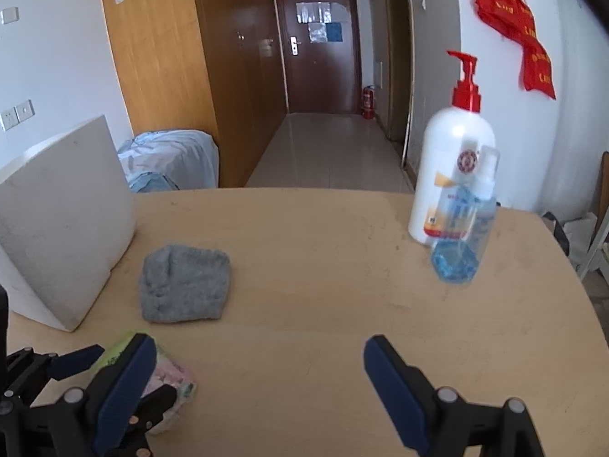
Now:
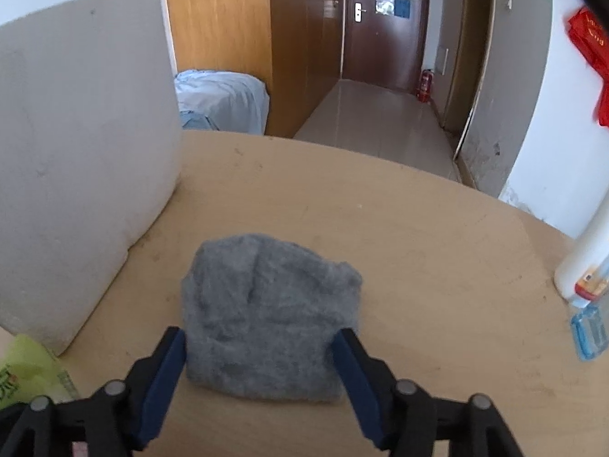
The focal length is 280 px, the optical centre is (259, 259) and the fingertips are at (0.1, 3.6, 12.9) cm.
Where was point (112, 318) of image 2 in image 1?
[105, 304]
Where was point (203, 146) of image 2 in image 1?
[150, 204]
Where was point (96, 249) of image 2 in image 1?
[93, 268]
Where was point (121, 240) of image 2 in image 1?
[105, 263]
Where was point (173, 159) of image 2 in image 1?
[130, 214]
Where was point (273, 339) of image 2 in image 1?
[182, 291]
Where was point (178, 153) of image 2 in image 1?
[133, 210]
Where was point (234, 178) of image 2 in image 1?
[170, 221]
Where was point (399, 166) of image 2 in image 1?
[282, 189]
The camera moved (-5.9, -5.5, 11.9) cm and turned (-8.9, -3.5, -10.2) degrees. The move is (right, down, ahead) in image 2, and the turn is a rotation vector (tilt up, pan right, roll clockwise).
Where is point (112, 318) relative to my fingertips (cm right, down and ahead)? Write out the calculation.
In image 1: (105, 304)
Lens distortion: significant, but it mostly cancels in the depth
Without the rotation = (105, 304) rotated by (8.9, 3.5, 10.2) degrees = (126, 234)
Shift in y = 234 − 318 = -84 px
Pixels from centre = 234 − 259 = -25 px
Depth = (focal length × move down − pixels from centre × move ahead) ÷ shift = (280 × (-5.5) − (-25) × 11.9) ÷ (-84) = (-1540 − (-297.5)) ÷ (-84) = -1242.5 ÷ (-84) = 14.8 cm
Right of the camera ≈ -8.8 cm
Down from the camera ≈ 3.5 cm
Offset = (right, down, depth) − fingertips = (-8.8, 3.5, 14.8) − (0.1, 3.6, 12.9) = (-8.9, -0.1, 1.9) cm
Between the fingers? no
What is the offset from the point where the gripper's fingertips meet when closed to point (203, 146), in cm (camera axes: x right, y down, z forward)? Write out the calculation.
In image 1: (150, 204)
Lens distortion: too large to triangulate
Depth ≈ 26.1 cm
Right of the camera ≈ -5.6 cm
Down from the camera ≈ -11.4 cm
Offset = (right, down, depth) − fingertips = (-5.6, -11.4, 26.1) − (0.1, 3.6, 12.9) = (-5.7, -15.0, 13.2) cm
Between the fingers? no
